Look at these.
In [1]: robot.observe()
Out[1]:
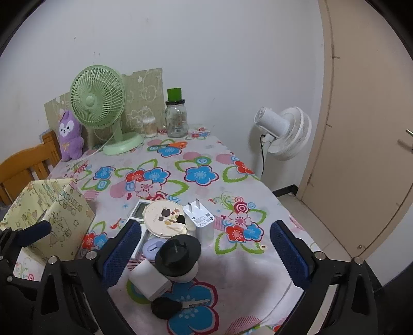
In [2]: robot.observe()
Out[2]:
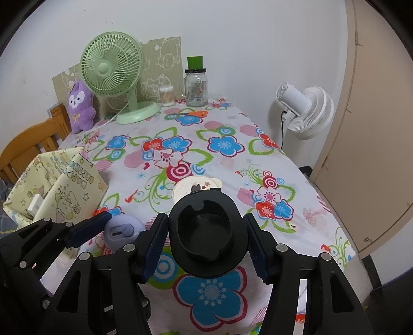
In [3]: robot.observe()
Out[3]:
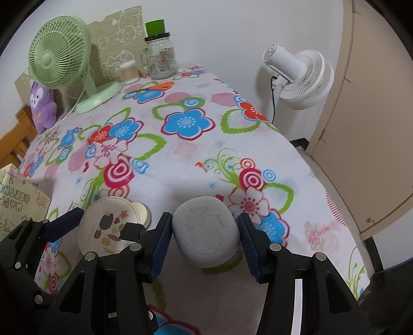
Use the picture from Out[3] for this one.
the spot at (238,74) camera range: 57cm.
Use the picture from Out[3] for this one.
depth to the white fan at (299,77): 42cm.
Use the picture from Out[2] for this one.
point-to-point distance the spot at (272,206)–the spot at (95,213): 29cm.
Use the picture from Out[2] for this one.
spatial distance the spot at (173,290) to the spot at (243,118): 46cm.
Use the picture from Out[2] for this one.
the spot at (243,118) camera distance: 45cm.
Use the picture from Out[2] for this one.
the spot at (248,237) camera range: 10cm.
